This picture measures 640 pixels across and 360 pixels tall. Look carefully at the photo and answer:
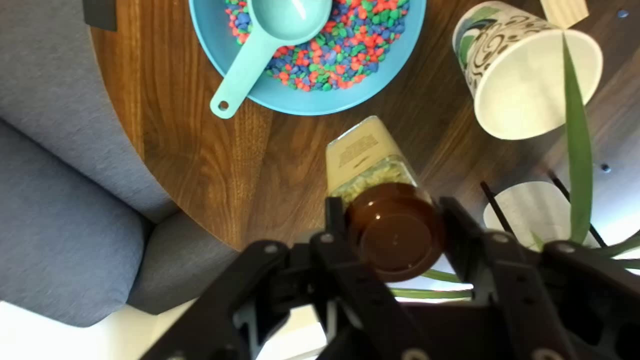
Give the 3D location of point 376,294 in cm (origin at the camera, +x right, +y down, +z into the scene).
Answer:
(1.3, 2.8, 9.0)

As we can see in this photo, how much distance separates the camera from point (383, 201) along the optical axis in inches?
5.96

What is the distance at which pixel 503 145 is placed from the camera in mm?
445

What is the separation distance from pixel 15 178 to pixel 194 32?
3.565 feet

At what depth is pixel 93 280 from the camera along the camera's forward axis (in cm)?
118.6

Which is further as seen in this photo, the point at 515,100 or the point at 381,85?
the point at 381,85

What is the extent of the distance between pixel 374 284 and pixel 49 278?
4.357 ft

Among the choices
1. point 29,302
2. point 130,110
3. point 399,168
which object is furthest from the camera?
point 29,302

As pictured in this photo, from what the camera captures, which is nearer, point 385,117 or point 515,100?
point 515,100

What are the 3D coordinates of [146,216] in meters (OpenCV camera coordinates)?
(-0.670, 0.134, 1.395)

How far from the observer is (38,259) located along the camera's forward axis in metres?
1.07

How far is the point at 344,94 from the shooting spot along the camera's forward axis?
1.090 ft

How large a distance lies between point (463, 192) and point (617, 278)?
41.0cm

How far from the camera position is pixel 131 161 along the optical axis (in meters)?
1.21

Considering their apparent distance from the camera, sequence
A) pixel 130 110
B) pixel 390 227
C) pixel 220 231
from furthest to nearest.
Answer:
pixel 220 231
pixel 130 110
pixel 390 227

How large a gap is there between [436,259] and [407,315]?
0.08m

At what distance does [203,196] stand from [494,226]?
15.46 inches

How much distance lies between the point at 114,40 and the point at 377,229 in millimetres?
332

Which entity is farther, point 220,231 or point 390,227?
point 220,231

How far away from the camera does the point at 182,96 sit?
38.9cm

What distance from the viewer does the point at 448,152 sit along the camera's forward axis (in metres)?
0.45

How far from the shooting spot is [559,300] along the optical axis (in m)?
0.12

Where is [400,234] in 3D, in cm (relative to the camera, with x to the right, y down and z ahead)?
(3.2, 2.2, 15.2)
